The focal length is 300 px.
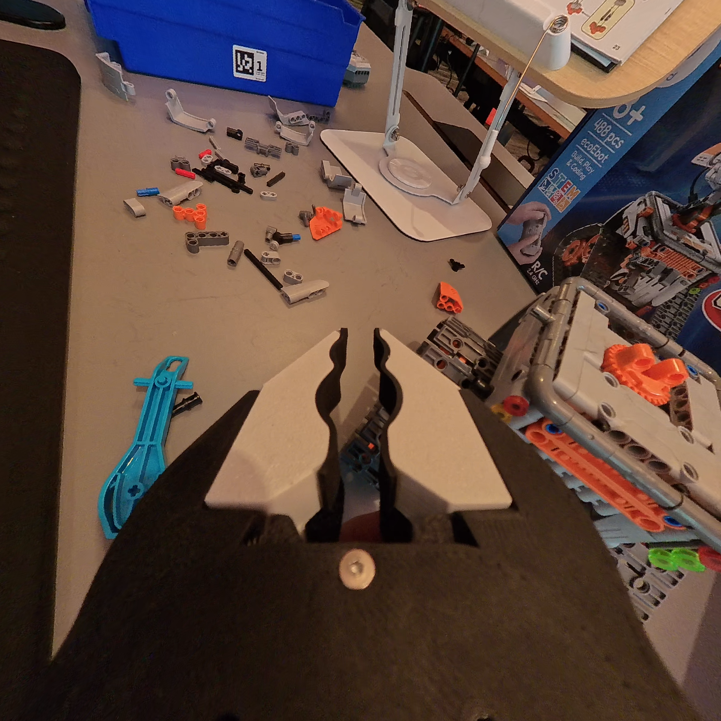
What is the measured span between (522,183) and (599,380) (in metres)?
0.579

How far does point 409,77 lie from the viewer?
68.7 centimetres

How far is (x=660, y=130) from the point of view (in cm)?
25.1

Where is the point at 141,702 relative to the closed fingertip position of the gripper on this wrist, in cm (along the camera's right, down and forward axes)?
(-2.7, 5.7, -11.5)

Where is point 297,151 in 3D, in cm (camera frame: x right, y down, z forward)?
(-7.4, -24.4, 35.3)

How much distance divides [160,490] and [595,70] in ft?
1.198

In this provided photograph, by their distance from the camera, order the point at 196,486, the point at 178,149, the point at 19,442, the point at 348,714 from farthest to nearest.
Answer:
the point at 178,149 → the point at 19,442 → the point at 196,486 → the point at 348,714

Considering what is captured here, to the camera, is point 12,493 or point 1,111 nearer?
point 12,493

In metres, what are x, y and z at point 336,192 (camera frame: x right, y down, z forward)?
(-0.027, -0.189, 0.342)

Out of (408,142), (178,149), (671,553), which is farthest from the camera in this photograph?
(408,142)

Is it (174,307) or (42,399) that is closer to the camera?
(42,399)

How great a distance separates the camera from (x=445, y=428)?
81 millimetres

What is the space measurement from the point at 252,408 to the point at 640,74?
0.346 metres

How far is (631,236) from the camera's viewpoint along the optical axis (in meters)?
0.272

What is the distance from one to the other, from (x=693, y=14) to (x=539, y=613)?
38.2cm

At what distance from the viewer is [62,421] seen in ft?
0.500

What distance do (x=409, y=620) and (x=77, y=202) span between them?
0.324 meters

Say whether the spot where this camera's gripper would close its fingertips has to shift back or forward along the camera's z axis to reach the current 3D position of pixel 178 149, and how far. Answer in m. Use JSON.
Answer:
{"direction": "forward", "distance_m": 0.144}

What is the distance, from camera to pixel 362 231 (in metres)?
0.318

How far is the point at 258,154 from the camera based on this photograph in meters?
0.335

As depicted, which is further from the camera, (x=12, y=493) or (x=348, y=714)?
(x=12, y=493)

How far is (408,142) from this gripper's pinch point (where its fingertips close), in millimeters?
458

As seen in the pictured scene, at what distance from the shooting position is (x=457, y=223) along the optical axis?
0.383 meters

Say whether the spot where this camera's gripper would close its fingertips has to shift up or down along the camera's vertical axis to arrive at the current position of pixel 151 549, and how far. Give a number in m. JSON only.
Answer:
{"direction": "down", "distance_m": 0.049}

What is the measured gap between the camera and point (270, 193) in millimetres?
297

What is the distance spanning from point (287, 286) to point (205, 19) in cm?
33.5

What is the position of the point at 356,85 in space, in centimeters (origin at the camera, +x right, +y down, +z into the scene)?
(-0.7, -49.5, 54.4)
